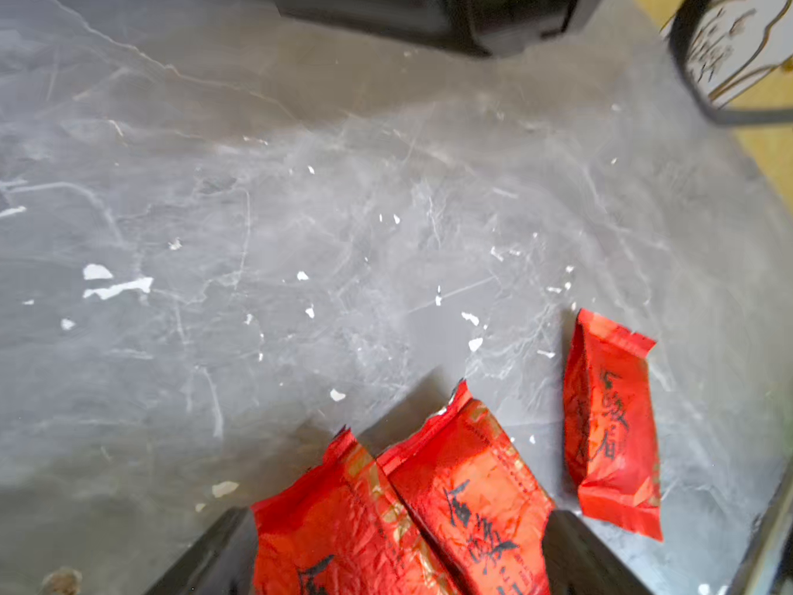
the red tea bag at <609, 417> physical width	5 cm.
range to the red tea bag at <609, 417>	20 cm.
